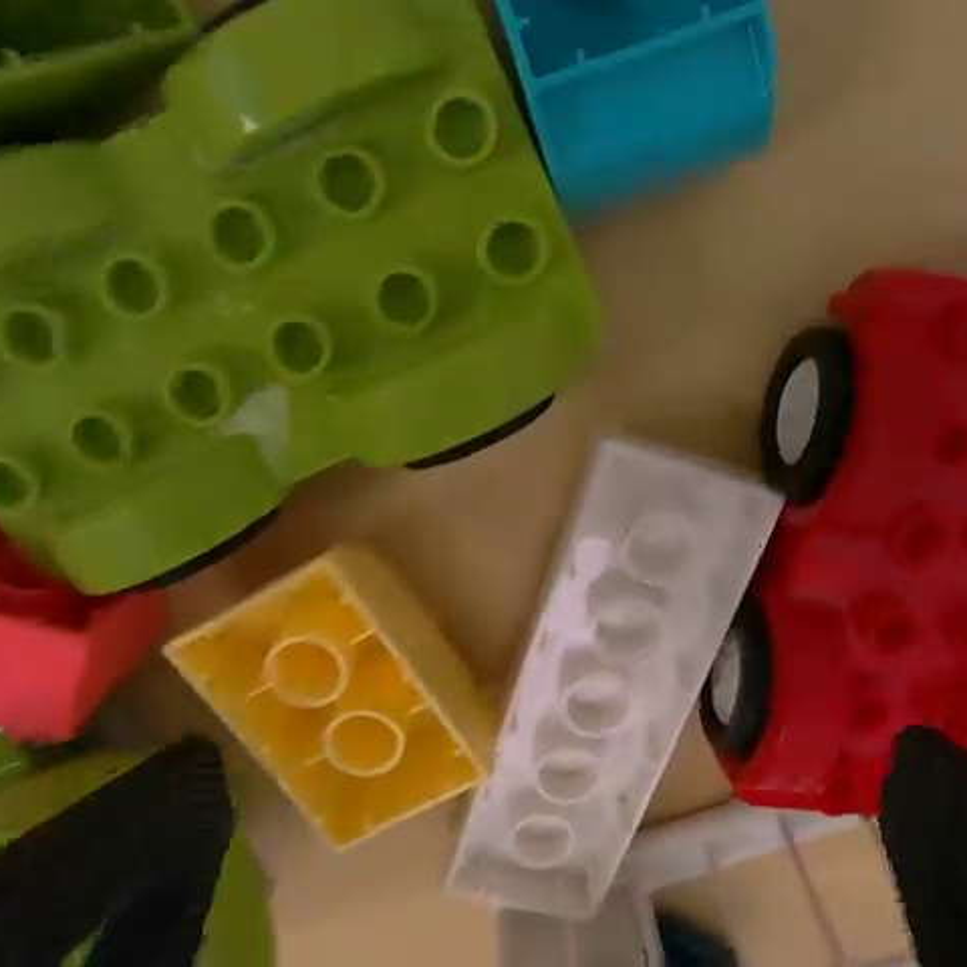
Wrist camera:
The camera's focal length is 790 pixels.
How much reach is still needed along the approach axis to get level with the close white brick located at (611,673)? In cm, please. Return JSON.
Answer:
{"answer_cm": 4.2}
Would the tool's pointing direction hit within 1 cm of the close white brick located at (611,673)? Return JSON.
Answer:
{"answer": false}
